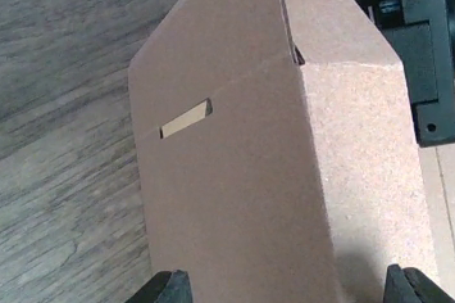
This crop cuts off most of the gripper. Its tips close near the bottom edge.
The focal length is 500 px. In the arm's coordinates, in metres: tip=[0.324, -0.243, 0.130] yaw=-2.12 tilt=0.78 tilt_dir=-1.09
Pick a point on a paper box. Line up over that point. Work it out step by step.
Paper box: at (289, 182)
Spot straight below the gripper: (232, 284)
Gap right in the picture ≈ 0.003 m
Gap up in the picture ≈ 0.023 m
Picture right, in the arm's axes = (cos(yaw), sin(yaw)) = (cos(-2.12), sin(-2.12)) = (-0.522, -0.853)
Picture up, in the arm's axes = (-sin(yaw), cos(yaw)) = (0.853, -0.522)
Move = gap right × picture right + gap up × picture up = 0.003 × (-0.522, -0.853) + 0.023 × (0.853, -0.522) = (0.018, -0.015) m
Target = tip + move = (0.324, -0.243) + (0.018, -0.015) = (0.342, -0.258) m
Distance to move = √(0.018² + (-0.015)²) = 0.023 m
Lined up to begin with (within 0.02 m)? 0.023 ≥ 0.02, so no
